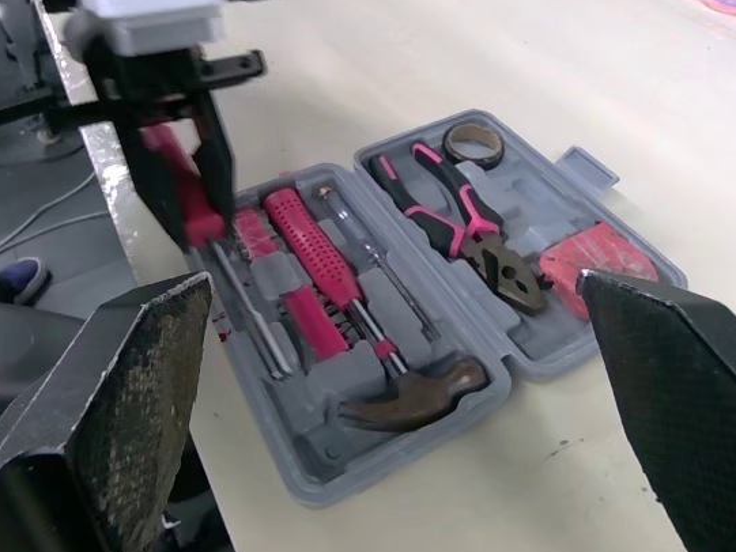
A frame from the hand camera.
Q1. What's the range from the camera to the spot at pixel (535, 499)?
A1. 24.9 cm

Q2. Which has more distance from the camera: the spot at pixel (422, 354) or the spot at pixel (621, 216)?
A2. the spot at pixel (621, 216)

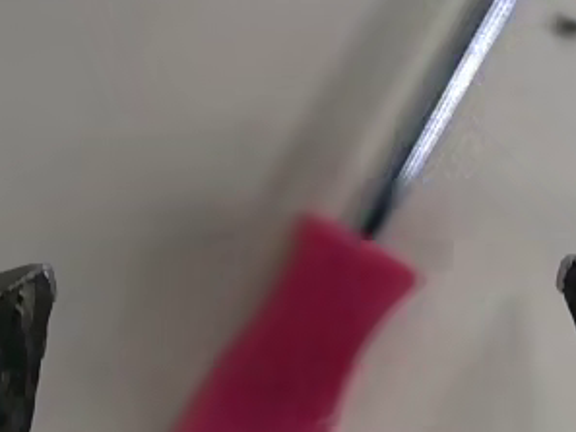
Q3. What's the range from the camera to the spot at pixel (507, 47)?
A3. 10.5 cm

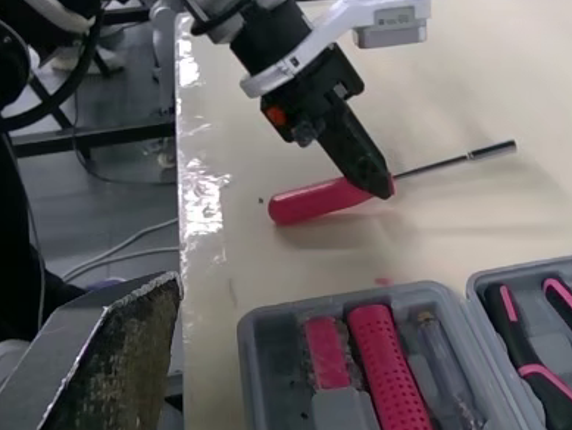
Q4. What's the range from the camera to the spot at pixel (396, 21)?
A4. 33.3 cm

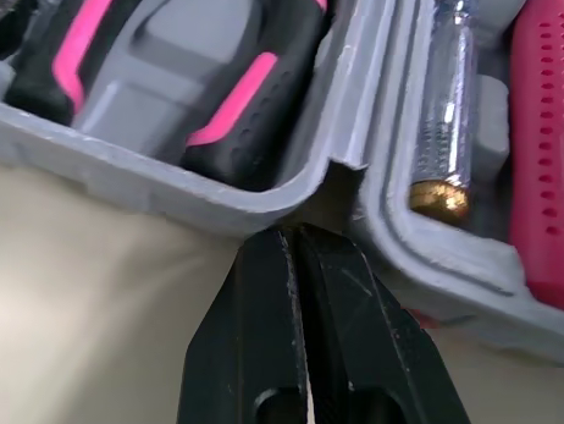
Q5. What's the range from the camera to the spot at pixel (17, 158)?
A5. 8.4 cm

